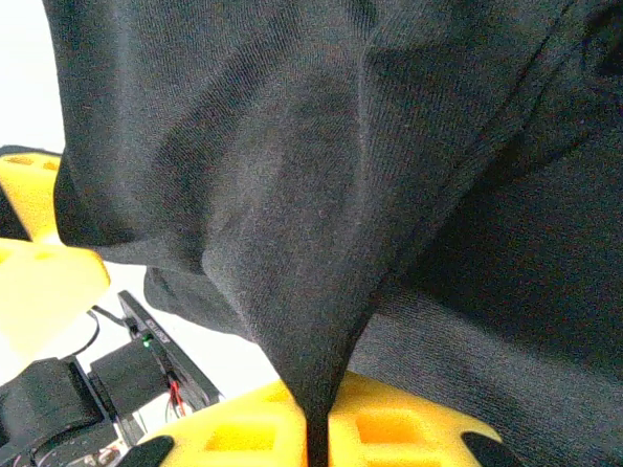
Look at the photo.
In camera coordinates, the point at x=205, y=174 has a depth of 128 mm.
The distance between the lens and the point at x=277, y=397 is 77 mm.
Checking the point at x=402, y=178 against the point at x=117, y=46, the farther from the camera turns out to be the point at x=117, y=46.
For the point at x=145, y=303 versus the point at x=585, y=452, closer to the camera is the point at x=585, y=452.
